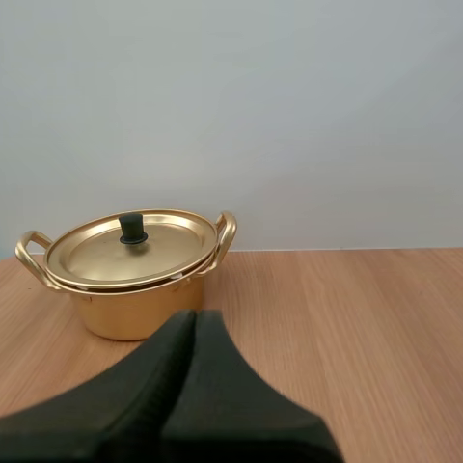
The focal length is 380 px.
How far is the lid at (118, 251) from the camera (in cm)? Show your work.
Real span ~ 16.0 cm
Opposite edges: (46, 263), (216, 235)
Span in the image = sqrt((216 - 46)**2 + (263 - 235)**2) = 172 px
Depth = focal length * real span / span in the image = 380 * 16.0 / 172 = 35.3 cm
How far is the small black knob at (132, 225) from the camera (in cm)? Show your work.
Real span ~ 2.9 cm
Opposite edges: (132, 213), (133, 243)
Span in the image = sqrt((133 - 132)**2 + (243 - 213)**2) = 30 px
Depth = focal length * real span / span in the image = 380 * 2.9 / 30 = 36.7 cm
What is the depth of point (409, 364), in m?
0.315
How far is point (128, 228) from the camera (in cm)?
35.8
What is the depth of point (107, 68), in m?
0.413
